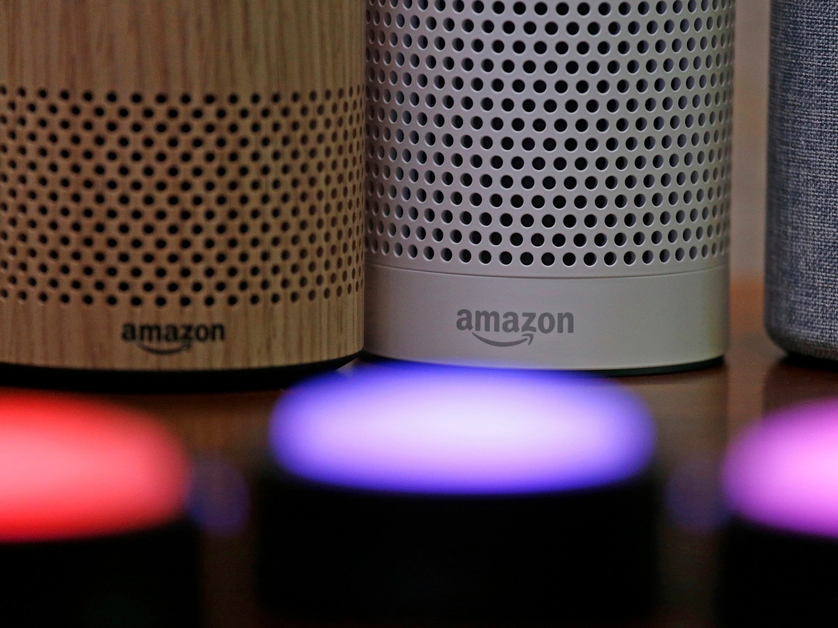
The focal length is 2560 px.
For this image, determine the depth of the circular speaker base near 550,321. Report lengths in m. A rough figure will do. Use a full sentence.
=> In camera coordinates, the circular speaker base near 550,321 has a depth of 0.56 meters.
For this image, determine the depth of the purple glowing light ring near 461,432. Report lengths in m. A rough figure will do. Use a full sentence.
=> In camera coordinates, the purple glowing light ring near 461,432 has a depth of 0.52 meters.
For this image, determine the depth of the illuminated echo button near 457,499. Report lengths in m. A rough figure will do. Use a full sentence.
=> In camera coordinates, the illuminated echo button near 457,499 has a depth of 0.48 meters.
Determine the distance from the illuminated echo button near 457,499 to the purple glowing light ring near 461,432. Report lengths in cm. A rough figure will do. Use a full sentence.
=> distance from the illuminated echo button near 457,499 to the purple glowing light ring near 461,432 is roughly 4 centimeters
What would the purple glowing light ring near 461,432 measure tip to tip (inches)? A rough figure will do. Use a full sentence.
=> Along its longest axis, the purple glowing light ring near 461,432 measures 3 inches.
